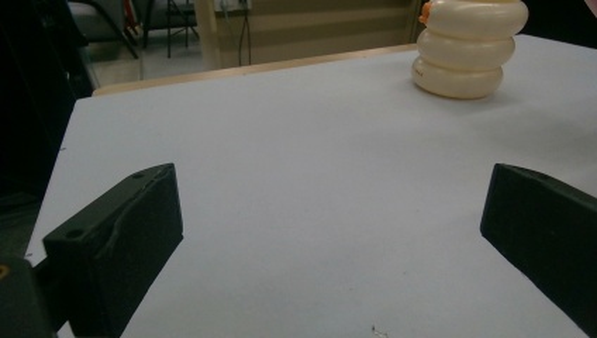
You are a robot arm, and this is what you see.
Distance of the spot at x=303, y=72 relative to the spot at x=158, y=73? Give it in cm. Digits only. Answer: 247.8
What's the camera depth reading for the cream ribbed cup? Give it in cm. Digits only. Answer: 31.9
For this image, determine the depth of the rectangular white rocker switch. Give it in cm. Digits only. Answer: Can't see any rectangular white rocker switch.
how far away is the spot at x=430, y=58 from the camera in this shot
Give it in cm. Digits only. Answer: 34.7
